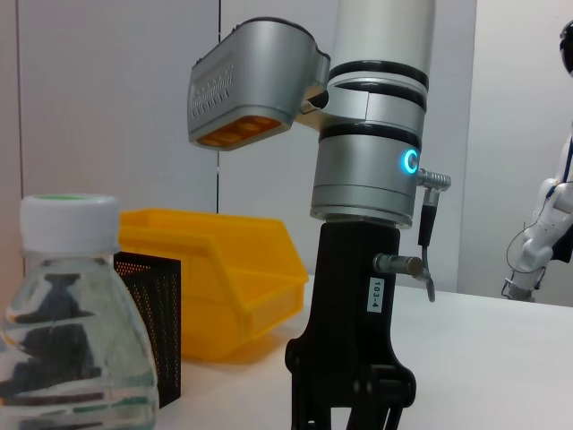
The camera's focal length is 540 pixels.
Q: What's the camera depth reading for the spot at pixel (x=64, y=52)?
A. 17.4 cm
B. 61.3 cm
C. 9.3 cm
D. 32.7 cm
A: B
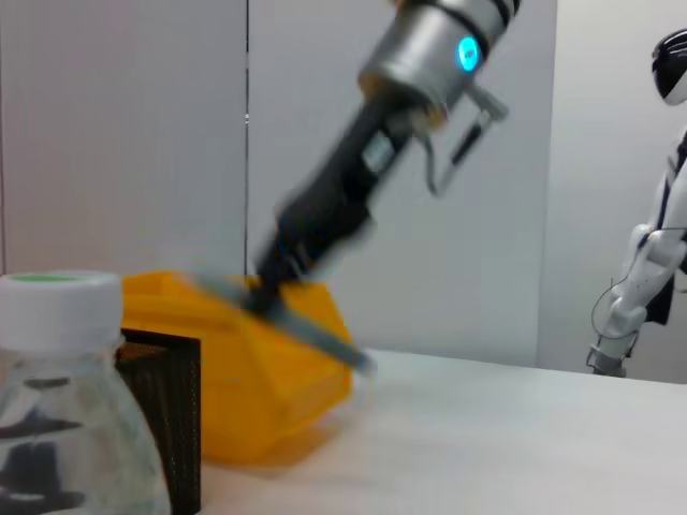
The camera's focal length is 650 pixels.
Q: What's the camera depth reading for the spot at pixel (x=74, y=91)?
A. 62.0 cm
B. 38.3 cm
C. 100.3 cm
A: A
